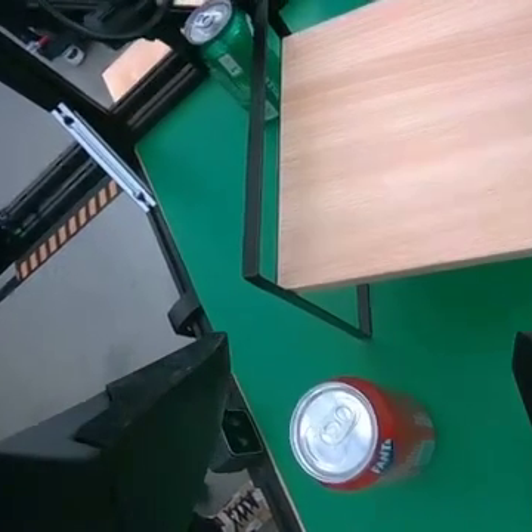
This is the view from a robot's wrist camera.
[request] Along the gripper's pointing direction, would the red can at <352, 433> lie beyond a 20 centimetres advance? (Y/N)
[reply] N.
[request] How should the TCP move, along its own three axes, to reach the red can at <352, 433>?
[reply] Right 0.6 centimetres; down 12.8 centimetres; forward 12.5 centimetres.
